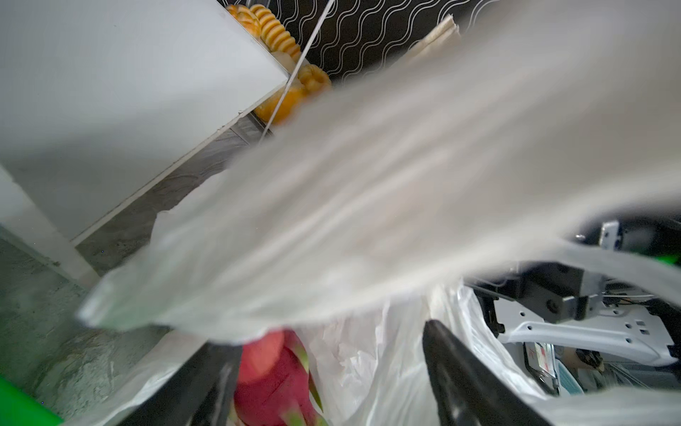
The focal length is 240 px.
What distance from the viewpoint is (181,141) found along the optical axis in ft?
0.683

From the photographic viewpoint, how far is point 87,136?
17.2 centimetres

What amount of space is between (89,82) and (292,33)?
1.860 ft

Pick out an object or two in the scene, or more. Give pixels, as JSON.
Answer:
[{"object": "pink dragon fruit", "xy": [269, 380]}]

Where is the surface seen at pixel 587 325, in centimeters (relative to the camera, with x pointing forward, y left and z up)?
(34.3, -36.4, -16.9)

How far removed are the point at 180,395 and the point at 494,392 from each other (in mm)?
79

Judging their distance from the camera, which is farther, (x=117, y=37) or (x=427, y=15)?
(x=427, y=15)

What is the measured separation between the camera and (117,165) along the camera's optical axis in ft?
0.576

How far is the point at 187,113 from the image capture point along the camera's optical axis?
0.221 meters

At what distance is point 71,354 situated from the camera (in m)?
0.232

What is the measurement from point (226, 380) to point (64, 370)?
0.283 meters

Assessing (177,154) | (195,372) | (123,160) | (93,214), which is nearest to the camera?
(195,372)

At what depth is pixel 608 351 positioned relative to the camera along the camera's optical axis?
33.9 centimetres

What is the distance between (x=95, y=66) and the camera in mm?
192

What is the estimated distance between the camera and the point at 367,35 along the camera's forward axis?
547mm

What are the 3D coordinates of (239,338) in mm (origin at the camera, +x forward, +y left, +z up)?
(106, 42, -58)

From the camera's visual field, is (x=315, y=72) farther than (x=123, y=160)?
Yes

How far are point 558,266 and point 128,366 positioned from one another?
0.394 metres
